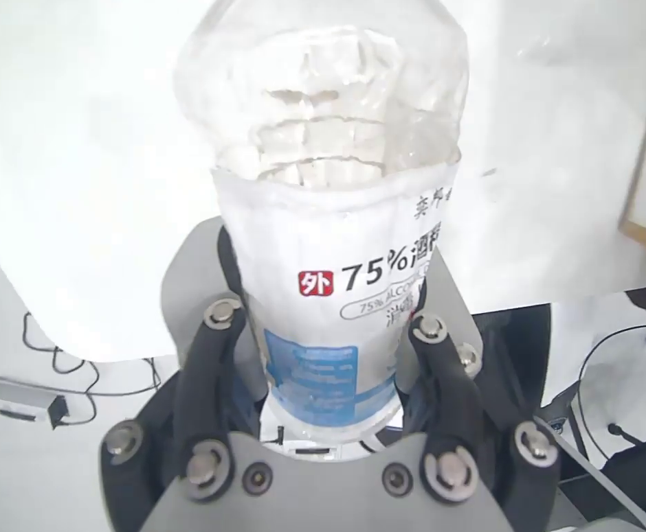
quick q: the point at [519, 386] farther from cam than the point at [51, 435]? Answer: no
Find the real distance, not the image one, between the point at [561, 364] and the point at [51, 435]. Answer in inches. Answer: approx. 73.2 in
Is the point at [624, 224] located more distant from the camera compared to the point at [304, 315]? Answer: yes
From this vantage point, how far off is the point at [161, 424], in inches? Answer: approx. 3.0 in
